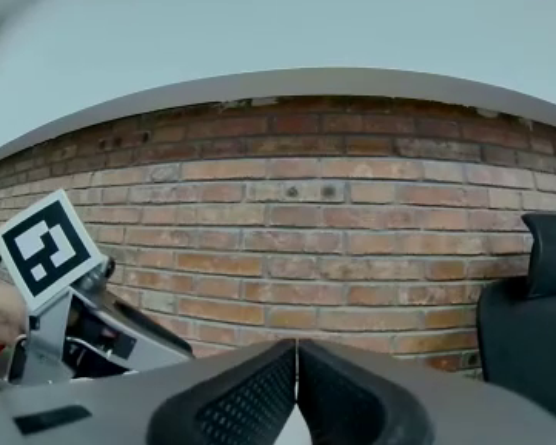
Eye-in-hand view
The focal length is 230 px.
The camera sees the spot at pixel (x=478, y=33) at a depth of 13 inches.
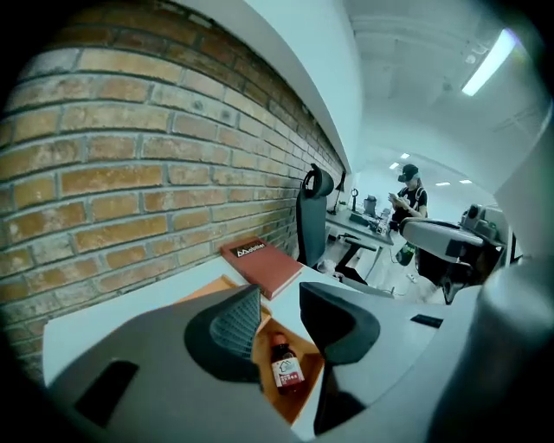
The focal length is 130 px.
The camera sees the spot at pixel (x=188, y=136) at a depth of 9 inches.
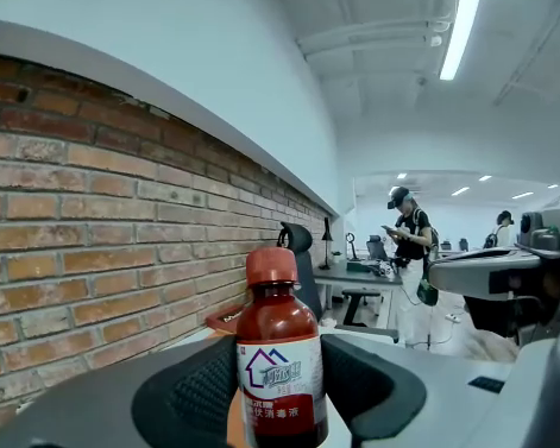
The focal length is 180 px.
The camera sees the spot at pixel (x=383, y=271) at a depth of 51 inches.
